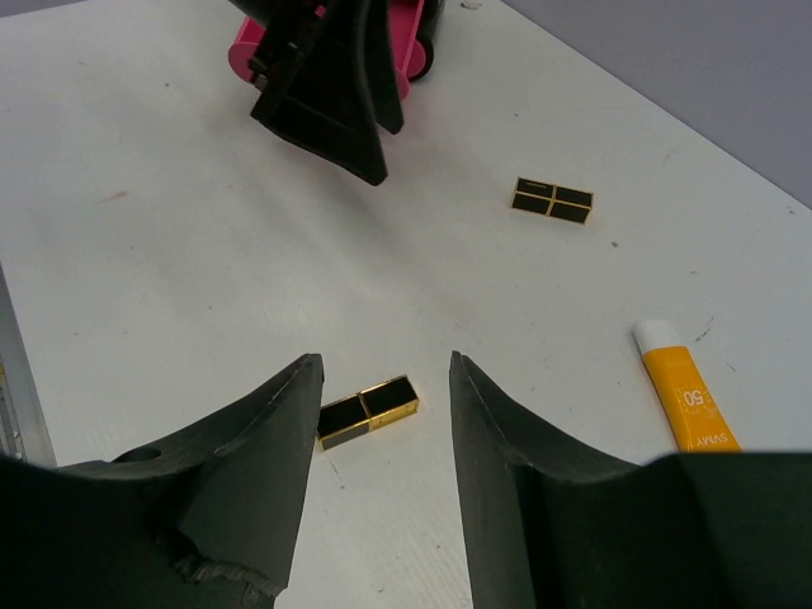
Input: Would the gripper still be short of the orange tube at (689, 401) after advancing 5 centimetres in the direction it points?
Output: yes
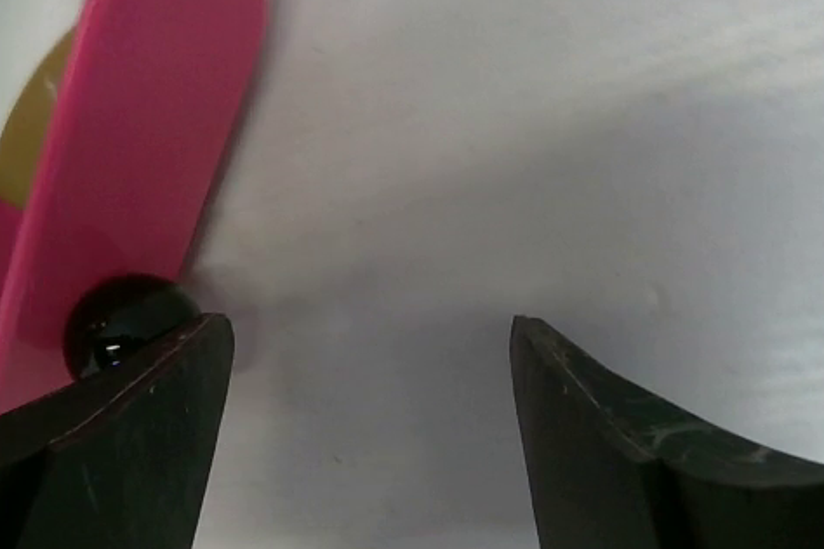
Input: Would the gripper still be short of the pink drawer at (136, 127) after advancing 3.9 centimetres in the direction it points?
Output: no
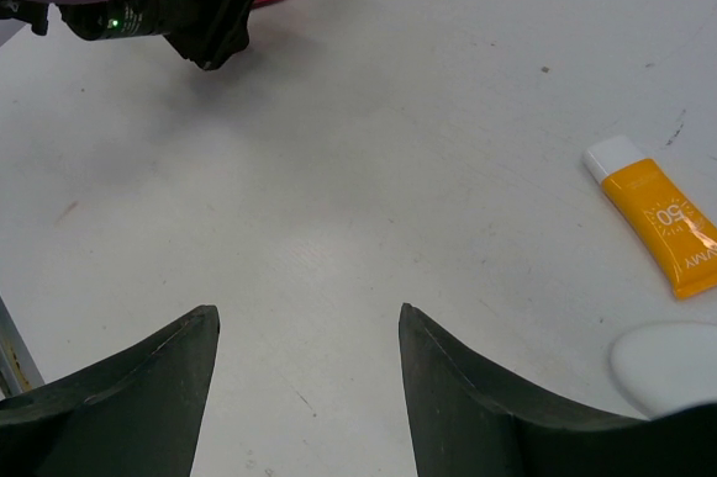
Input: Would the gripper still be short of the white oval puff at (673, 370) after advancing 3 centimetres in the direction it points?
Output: yes
